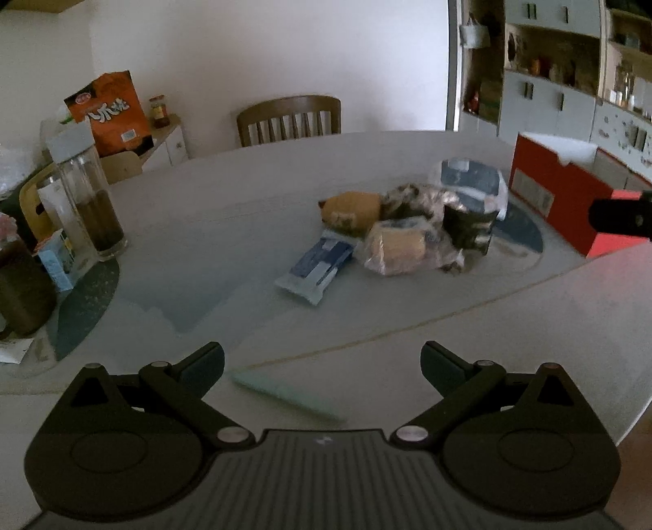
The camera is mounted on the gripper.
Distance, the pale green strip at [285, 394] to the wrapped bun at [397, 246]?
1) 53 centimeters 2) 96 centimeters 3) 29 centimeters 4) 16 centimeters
4
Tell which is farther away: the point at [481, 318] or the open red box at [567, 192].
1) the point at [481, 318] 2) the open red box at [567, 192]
2
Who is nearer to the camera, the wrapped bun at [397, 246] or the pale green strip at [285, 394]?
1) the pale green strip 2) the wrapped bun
1
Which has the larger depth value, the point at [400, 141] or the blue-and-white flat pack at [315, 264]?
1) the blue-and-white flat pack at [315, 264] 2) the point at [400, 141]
2
